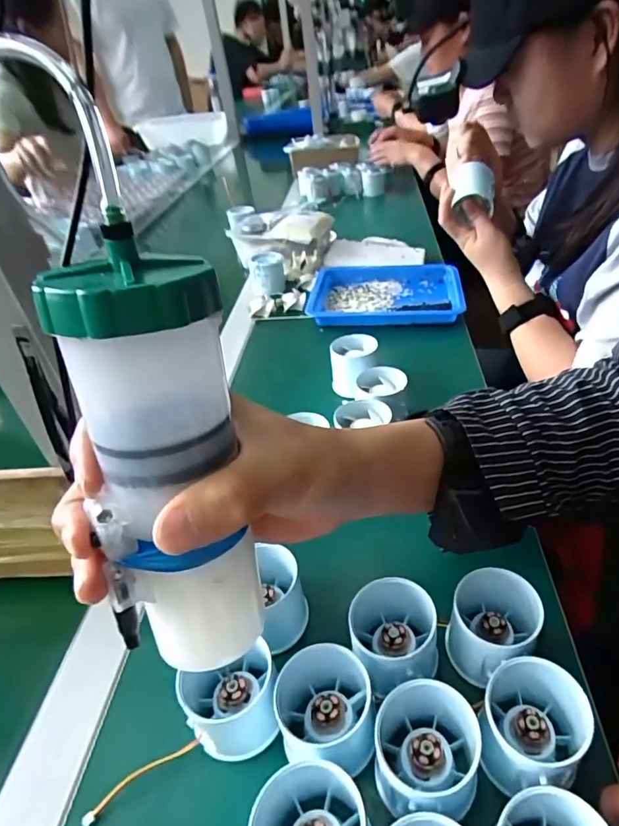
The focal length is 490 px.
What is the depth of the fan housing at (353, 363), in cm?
54.5
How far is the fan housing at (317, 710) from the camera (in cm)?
27.8
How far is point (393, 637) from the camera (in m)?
0.28
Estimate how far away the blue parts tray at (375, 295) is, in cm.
72.6
